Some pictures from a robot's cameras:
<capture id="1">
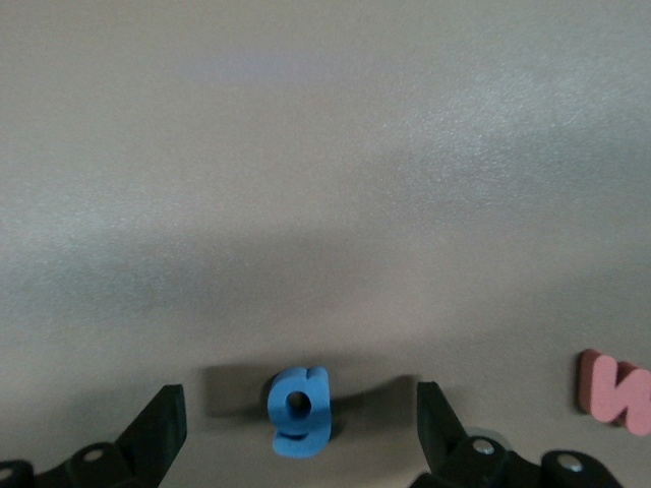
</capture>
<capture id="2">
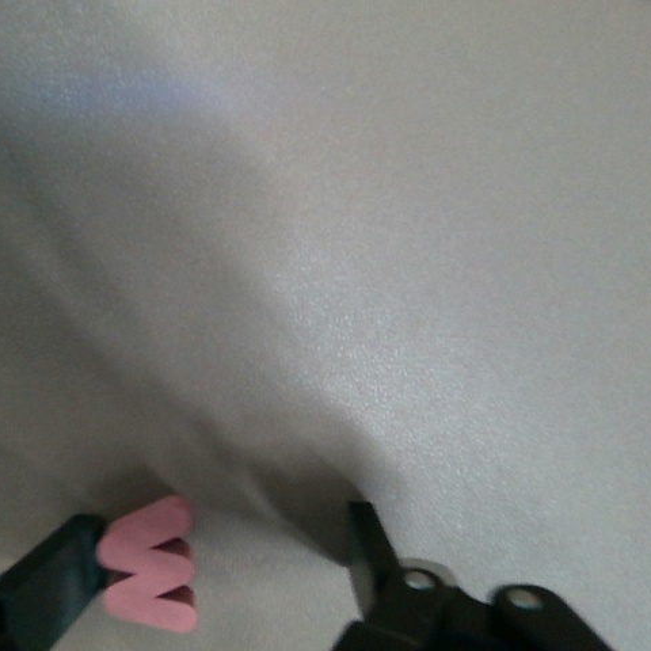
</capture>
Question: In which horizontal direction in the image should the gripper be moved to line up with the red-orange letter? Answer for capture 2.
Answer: left

